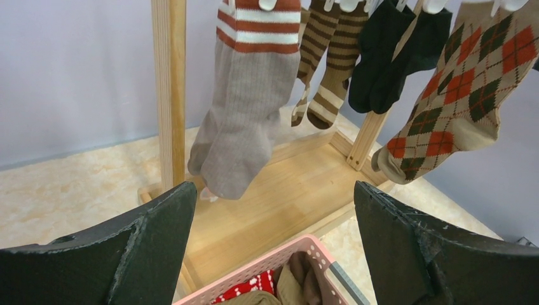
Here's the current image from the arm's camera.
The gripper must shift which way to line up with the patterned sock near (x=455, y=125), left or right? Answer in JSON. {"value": "right"}
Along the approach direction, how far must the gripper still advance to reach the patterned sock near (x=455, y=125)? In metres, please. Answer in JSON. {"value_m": 0.169}
